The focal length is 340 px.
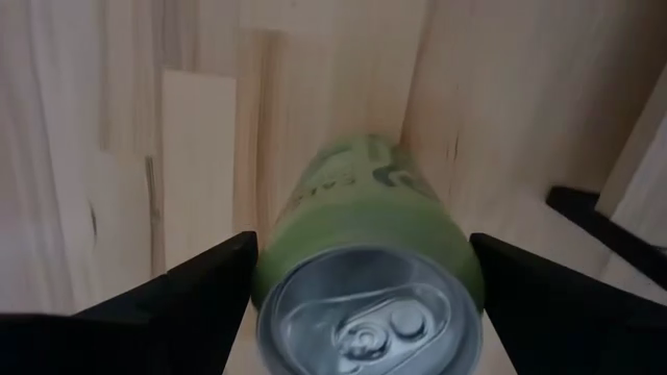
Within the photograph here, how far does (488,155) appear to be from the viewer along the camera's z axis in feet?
0.62

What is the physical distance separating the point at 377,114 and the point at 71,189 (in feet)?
0.64

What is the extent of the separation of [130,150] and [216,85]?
6.7 centimetres

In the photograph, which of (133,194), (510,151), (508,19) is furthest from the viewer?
(133,194)

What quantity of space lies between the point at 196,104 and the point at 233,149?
0.03 m

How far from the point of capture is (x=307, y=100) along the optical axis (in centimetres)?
18.5

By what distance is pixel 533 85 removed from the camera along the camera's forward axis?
0.576 feet

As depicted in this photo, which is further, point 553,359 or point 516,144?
point 516,144

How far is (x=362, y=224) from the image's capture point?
83 millimetres

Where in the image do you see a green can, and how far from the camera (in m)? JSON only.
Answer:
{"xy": [365, 220], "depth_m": 0.084}

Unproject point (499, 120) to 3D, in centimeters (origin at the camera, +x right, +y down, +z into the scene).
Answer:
(8.9, -3.8, 18.2)

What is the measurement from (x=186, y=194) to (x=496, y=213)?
188 millimetres

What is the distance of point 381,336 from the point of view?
0.09 m

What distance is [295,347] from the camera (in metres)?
0.09

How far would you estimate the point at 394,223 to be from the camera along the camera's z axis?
84mm

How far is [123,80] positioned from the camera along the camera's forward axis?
0.613 feet

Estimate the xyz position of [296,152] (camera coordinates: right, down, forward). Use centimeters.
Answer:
(-2.3, -2.2, 19.4)

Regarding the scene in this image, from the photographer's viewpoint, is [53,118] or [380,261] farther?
[53,118]
